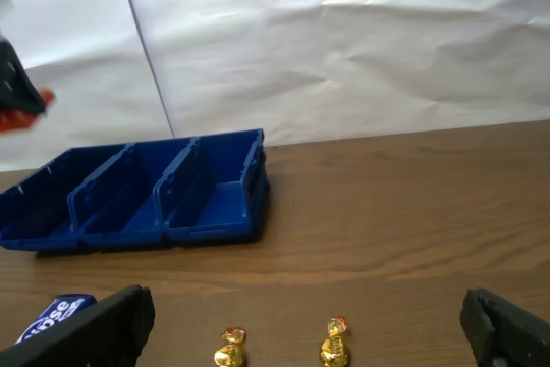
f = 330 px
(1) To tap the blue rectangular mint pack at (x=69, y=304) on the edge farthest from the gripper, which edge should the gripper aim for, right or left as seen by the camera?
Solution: Left
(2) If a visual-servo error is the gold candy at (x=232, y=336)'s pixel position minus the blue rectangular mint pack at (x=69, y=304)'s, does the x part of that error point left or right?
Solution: Right
